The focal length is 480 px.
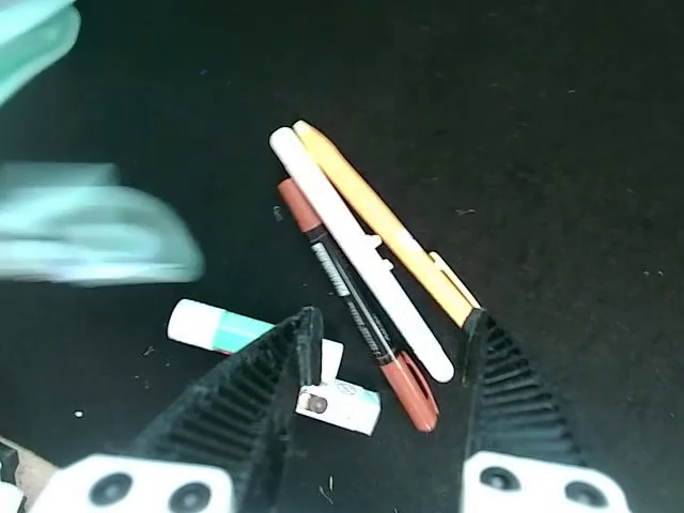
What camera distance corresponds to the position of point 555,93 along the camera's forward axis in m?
0.233

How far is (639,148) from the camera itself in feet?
0.773

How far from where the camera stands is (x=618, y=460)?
257 mm

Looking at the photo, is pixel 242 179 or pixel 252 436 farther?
pixel 242 179

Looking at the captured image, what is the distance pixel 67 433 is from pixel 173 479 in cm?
23.2

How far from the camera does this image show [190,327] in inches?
9.13

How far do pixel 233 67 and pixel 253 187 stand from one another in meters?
0.057

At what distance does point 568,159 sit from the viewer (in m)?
0.237

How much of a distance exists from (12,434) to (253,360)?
22.8cm

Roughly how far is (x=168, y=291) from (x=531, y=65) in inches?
8.31

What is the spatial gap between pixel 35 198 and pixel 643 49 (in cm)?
30.5

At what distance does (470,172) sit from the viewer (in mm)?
238

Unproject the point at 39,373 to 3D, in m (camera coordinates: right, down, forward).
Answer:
(-0.166, 0.062, 0.255)

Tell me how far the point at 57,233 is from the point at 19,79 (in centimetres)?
7.7

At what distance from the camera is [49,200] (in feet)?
0.792

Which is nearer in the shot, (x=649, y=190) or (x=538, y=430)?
(x=538, y=430)

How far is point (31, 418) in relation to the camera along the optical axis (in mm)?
258

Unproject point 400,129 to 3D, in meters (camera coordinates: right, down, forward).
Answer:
(0.023, -0.062, 0.236)

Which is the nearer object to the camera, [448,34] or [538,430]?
[538,430]

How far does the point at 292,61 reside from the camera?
0.232m

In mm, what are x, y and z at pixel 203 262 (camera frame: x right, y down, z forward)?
(-76, 3, 246)
